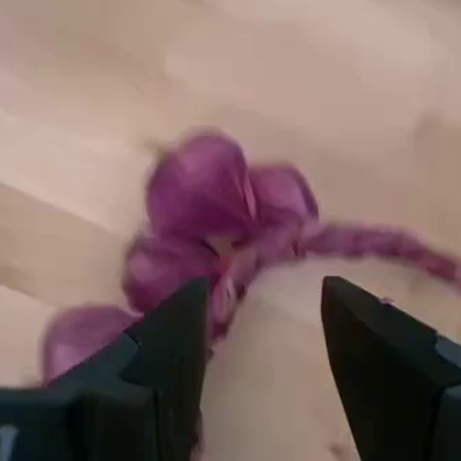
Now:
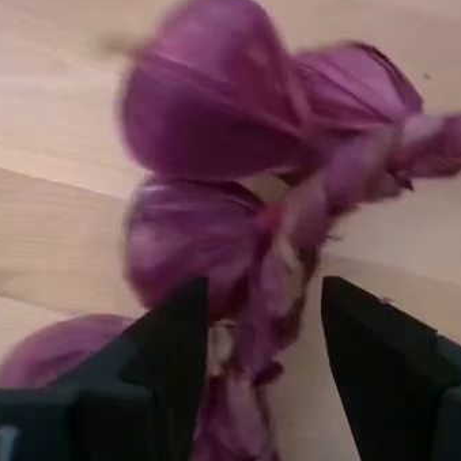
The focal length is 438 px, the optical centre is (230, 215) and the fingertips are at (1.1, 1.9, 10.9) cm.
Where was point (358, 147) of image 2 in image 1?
[275, 231]
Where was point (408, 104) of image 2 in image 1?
[310, 211]
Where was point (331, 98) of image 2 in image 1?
[265, 199]
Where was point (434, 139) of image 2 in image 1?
[319, 237]
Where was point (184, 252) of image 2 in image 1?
[170, 277]
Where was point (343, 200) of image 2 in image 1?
[264, 261]
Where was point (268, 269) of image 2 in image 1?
[216, 293]
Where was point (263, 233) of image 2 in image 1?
[216, 272]
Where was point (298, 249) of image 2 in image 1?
[235, 285]
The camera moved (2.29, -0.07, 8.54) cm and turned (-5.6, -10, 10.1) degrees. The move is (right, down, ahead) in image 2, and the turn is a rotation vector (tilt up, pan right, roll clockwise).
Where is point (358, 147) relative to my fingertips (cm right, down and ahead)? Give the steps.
Same point in image 1: (275, 231)
Lens distortion: small
With the camera's turn undone = (275, 231) rotated by (5.6, 10, -10.1) degrees = (353, 173)
Disparity in y = 173 − 147 = 26 px
Pixels from centre = 173 − 215 = -42 px
Depth = (focal length × move down − pixels from centre × move ahead) / disparity = (438 × (-0.07) − (-42) × 8.54) / 26 = (-30.66 − (-358.68)) / 26 = 328.02 / 26 = 12.6 cm
Right of the camera = (x − centre x) × depth / focal length = (358 − 230) × 12.6 / 438 = 3.7 cm
Down from the camera = (y − centre y) × depth / focal length = (147 − 215) × 12.6 / 438 = -2.0 cm
From the fingertips = (right, down, depth) − fingertips = (3.7, -2.0, 12.6) − (1.1, 1.9, 10.9) = (2.6, -3.9, 1.7) cm
Between the fingers? no
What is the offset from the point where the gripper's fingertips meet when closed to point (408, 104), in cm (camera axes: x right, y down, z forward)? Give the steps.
Same point in image 1: (310, 211)
Lens distortion: small
With the camera's turn undone = (310, 211) rotated by (5.6, 10, -10.1) degrees = (387, 145)
Disparity in y = 145 − 104 = 41 px
Pixels from centre = 145 − 215 = -70 px
Depth = (focal length × move down − pixels from centre × move ahead) / disparity = (438 × (-0.07) − (-70) × 8.54) / 41 = (-30.66 − (-597.8)) / 41 = 567.14 / 41 = 13.8 cm
Right of the camera = (x − centre x) × depth / focal length = (408 − 230) × 13.8 / 438 = 5.6 cm
Down from the camera = (y − centre y) × depth / focal length = (104 − 215) × 13.8 / 438 = -3.5 cm
From the fingertips = (right, down, depth) − fingertips = (5.6, -3.5, 13.8) − (1.1, 1.9, 10.9) = (4.5, -5.4, 2.9) cm
Between the fingers? no
